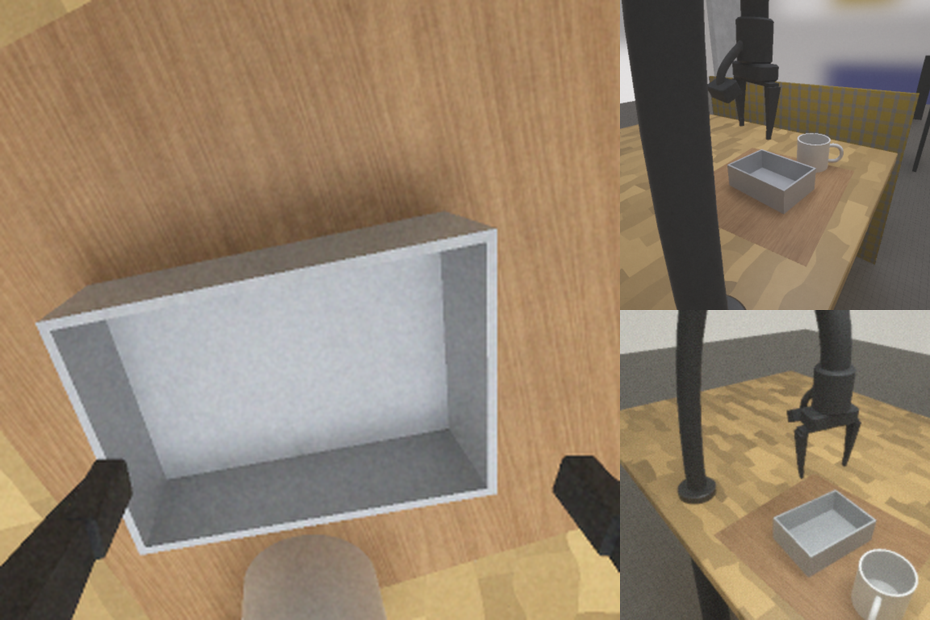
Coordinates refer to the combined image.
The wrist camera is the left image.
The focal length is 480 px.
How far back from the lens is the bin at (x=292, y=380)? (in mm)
236 millimeters

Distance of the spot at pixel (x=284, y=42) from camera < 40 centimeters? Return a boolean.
True

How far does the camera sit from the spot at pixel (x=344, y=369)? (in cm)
23.7 centimeters

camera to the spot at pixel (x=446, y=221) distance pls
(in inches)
7.9 inches

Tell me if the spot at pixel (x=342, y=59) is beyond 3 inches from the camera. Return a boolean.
True

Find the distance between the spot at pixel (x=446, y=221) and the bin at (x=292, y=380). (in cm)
10.0 centimeters

